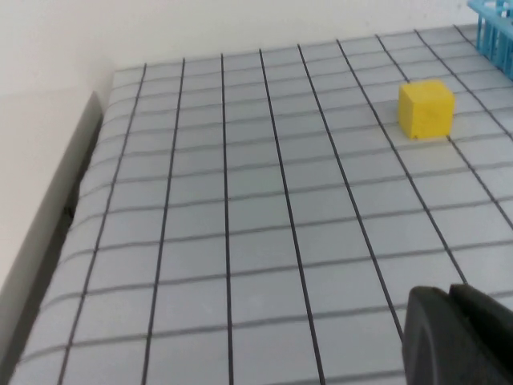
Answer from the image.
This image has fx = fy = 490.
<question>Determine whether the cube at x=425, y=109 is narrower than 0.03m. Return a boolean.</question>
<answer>false</answer>
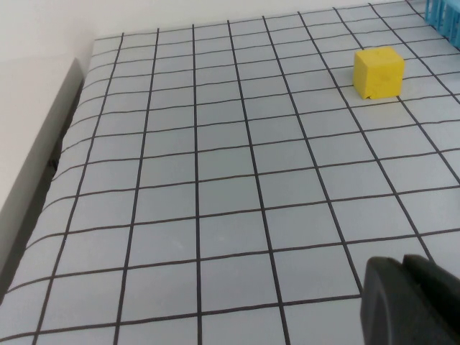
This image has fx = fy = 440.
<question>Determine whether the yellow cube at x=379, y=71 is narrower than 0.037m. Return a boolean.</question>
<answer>false</answer>
